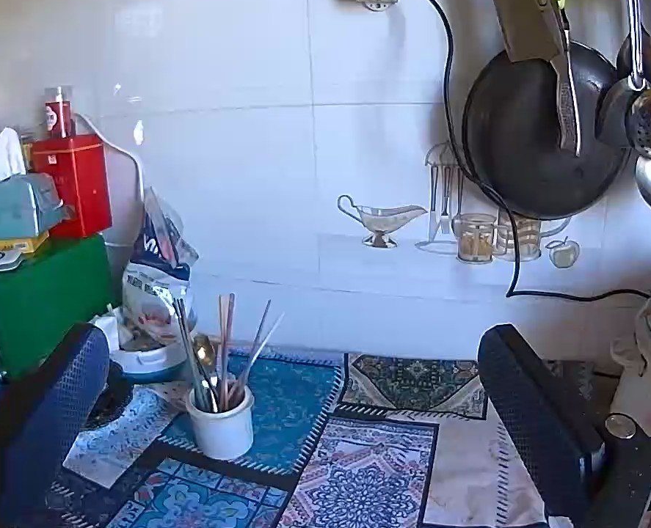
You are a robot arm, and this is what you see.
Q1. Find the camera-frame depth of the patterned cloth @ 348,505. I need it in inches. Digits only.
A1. 20.6

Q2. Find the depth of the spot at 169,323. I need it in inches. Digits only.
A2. 28.0

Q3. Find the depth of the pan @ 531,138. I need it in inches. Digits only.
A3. 19.2

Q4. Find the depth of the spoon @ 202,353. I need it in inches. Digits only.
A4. 24.7

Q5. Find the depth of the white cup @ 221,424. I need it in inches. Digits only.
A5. 22.3

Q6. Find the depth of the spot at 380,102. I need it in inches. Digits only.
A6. 23.7

